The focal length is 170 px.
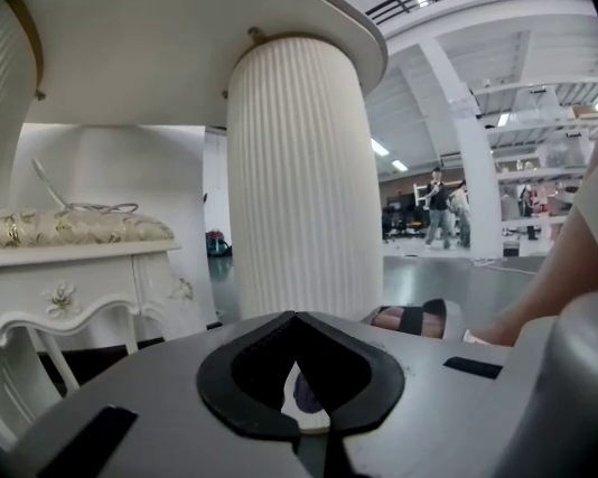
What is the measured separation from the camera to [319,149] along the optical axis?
0.198 metres

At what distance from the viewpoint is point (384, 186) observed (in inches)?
163.92

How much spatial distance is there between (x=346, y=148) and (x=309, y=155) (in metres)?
0.053

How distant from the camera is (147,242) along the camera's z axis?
0.432 ft

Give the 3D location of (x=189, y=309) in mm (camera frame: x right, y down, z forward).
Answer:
(-120, 81, 162)

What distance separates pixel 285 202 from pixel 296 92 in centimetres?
15.8

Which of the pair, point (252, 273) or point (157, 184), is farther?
point (157, 184)

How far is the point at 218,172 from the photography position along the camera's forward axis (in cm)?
308.0

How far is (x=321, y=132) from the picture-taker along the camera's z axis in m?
0.196

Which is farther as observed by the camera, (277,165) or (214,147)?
(214,147)

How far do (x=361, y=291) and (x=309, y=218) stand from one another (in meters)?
0.125

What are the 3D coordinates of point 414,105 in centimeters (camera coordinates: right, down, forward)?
(216.6, -239.5, 225.2)

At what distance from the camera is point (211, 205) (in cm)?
304.2

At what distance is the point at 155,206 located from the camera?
0.389 metres

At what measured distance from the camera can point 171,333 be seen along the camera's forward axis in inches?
5.35

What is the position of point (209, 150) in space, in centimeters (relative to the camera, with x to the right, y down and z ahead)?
(-179.1, -178.4, 290.3)

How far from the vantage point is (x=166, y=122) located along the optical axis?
0.355m

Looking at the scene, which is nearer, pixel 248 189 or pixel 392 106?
pixel 248 189

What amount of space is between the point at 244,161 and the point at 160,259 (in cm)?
16.7

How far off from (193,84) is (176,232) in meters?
0.403

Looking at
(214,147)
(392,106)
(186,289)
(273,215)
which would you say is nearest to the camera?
(186,289)

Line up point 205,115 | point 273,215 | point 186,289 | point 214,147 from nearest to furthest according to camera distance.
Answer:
point 186,289, point 273,215, point 205,115, point 214,147

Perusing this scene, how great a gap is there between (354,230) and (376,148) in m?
4.591
